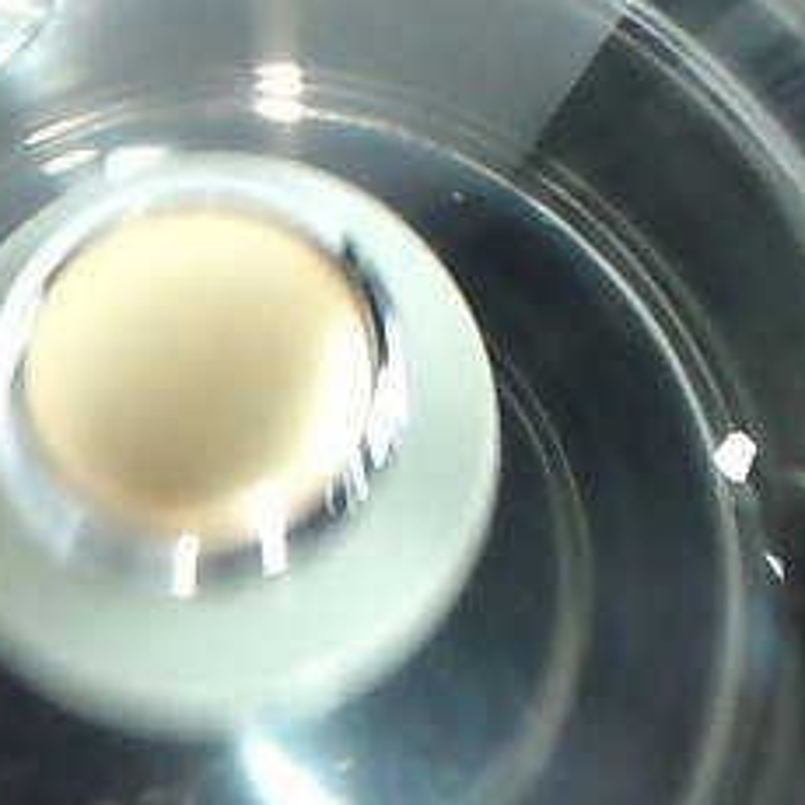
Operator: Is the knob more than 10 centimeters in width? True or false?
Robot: False.
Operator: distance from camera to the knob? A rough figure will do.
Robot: About 18 centimeters.
